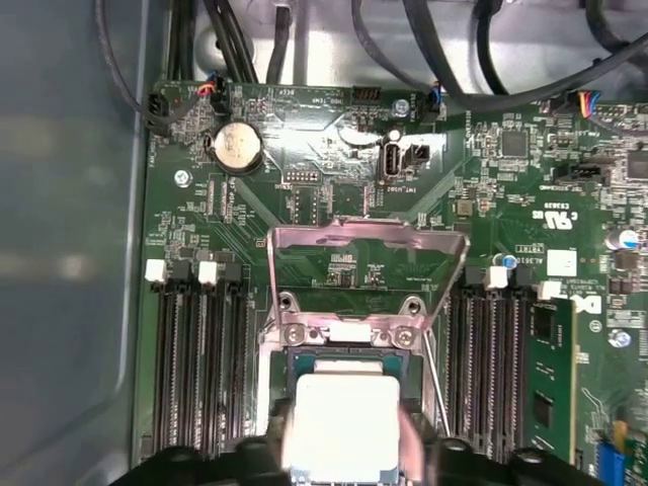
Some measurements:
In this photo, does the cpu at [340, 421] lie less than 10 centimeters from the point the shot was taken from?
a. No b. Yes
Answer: a. No
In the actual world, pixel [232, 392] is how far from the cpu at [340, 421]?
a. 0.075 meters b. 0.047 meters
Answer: b. 0.047 meters
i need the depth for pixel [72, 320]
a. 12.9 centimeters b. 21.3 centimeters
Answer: a. 12.9 centimeters
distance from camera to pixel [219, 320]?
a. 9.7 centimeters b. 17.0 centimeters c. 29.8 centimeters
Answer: b. 17.0 centimeters
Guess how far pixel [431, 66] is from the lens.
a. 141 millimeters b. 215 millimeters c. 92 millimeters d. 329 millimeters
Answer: a. 141 millimeters
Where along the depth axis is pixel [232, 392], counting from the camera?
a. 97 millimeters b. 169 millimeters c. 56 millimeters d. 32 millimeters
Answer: b. 169 millimeters
